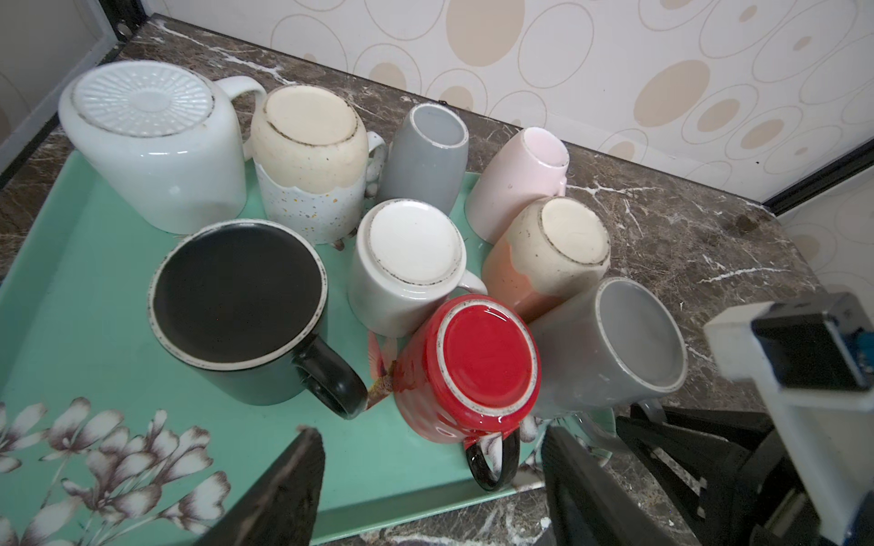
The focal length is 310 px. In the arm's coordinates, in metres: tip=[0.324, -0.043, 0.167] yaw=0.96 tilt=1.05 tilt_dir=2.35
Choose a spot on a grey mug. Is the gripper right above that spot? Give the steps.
Grey mug: pixel (610, 349)
Spot straight below the gripper: (367, 466)
Offset right in the picture ≈ 0.128 m
Offset up in the picture ≈ 0.054 m
Picture right, in the arm's axes = (cos(yaw), sin(yaw)) = (cos(0.96), sin(0.96)) = (0.574, 0.819)
Picture up, in the arm's axes = (-sin(yaw), cos(yaw)) = (-0.819, 0.574)
Move = offset right × picture right + offset up × picture up = 0.128 × (0.574, 0.819) + 0.054 × (-0.819, 0.574) = (0.029, 0.136) m
Target = tip + move = (0.324, -0.043) + (0.029, 0.136) = (0.353, 0.093) m
Length of the move = √(0.029² + 0.136²) = 0.139 m
Lined up (within 0.02 m)? 0.139 ≥ 0.02, so no
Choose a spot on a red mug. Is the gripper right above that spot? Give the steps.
Red mug: pixel (472, 360)
Spot straight below the gripper: (367, 466)
Offset right in the picture ≈ 0.049 m
Offset up in the picture ≈ 0.050 m
Picture right, in the arm's axes = (cos(yaw), sin(yaw)) = (cos(0.96), sin(0.96)) = (0.574, 0.819)
Picture up, in the arm's axes = (-sin(yaw), cos(yaw)) = (-0.819, 0.574)
Move = offset right × picture right + offset up × picture up = 0.049 × (0.574, 0.819) + 0.050 × (-0.819, 0.574) = (-0.013, 0.069) m
Target = tip + move = (0.324, -0.043) + (-0.013, 0.069) = (0.311, 0.026) m
Length of the move = √((-0.013)² + 0.069²) = 0.070 m
Lined up (within 0.02 m)? 0.070 ≥ 0.02, so no
